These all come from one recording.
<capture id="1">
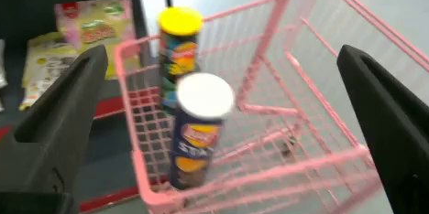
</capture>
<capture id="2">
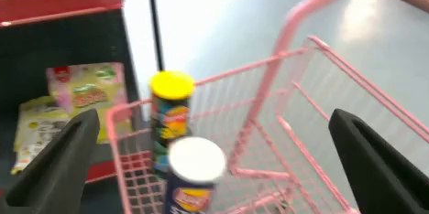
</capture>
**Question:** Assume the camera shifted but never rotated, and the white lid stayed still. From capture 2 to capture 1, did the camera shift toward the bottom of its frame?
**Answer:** yes

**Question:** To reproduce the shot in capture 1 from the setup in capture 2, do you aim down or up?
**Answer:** down

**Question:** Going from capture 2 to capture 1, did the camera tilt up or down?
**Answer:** down

